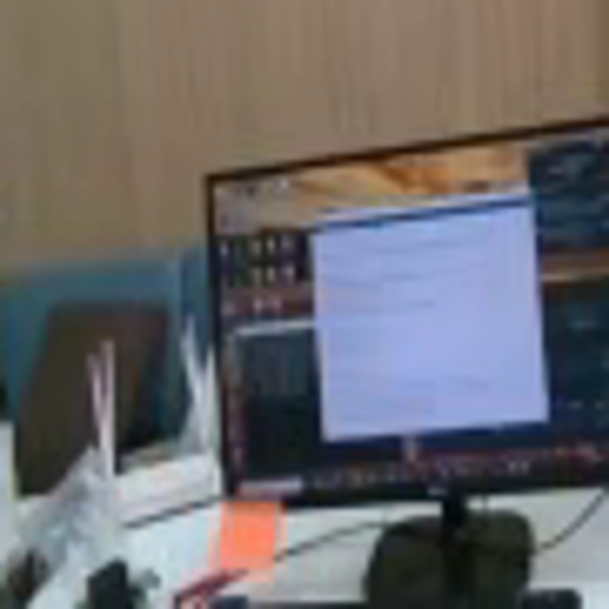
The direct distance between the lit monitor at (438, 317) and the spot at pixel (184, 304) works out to 1.58 meters.
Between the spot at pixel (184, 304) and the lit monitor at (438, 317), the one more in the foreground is the lit monitor at (438, 317).
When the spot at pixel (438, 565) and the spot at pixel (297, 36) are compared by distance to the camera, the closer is the spot at pixel (438, 565).
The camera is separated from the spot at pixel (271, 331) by 1.15 meters.
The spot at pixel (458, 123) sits 2.64 meters from the camera.
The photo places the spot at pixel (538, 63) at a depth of 2.57 meters.
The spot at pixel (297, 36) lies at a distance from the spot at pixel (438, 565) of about 1.78 meters.
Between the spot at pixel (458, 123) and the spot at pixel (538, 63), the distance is 0.27 meters.
